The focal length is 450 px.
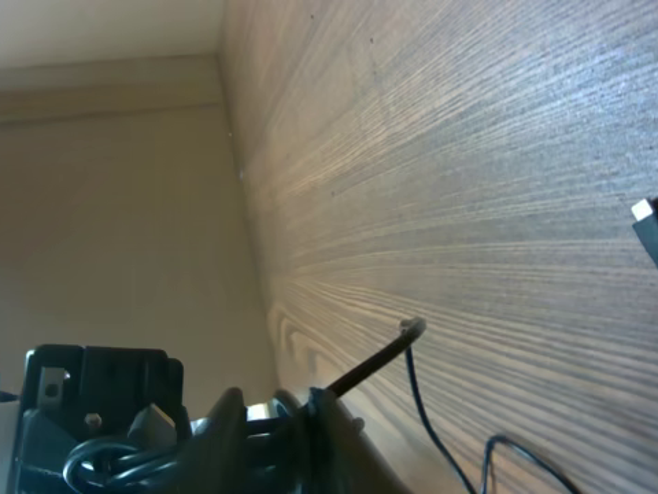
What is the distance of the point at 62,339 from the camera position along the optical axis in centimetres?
85.8

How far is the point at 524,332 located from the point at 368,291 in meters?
0.198

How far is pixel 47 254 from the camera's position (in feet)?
2.782

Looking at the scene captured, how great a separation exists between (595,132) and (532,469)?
19.6cm

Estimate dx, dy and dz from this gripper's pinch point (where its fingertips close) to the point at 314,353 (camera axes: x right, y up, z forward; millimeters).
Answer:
(-13, -125, 577)

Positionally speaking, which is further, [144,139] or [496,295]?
[144,139]

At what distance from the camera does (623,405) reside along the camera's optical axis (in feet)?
0.699

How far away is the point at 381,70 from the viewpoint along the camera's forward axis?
34.5cm

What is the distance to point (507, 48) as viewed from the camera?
0.232 metres

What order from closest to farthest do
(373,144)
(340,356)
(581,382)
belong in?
(581,382)
(373,144)
(340,356)

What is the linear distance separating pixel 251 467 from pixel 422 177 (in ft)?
0.883

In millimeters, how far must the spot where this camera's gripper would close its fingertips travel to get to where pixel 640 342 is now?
175

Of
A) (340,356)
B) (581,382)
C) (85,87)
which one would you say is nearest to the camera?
(581,382)

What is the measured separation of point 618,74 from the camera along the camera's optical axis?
18.6 centimetres

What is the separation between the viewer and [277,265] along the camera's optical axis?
0.784m

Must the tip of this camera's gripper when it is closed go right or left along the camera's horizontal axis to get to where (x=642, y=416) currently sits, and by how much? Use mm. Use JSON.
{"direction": "right", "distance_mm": 145}

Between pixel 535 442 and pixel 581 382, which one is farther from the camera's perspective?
pixel 535 442

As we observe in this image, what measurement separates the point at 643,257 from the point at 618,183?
31 mm

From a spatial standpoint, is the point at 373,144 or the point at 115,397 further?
the point at 373,144

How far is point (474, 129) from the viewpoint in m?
0.266

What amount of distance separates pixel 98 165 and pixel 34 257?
227mm

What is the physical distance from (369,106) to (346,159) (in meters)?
0.072

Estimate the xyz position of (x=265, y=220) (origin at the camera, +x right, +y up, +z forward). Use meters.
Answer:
(-0.119, 0.049, 0.809)

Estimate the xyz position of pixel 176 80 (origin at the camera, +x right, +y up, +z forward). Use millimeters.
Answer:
(-326, 355, 915)

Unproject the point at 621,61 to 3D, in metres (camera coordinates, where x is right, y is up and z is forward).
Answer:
(0.113, 0.072, 0.184)

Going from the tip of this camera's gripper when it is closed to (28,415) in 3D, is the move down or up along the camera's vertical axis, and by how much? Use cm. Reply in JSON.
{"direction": "down", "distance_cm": 3.1}

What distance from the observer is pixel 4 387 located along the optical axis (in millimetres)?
830
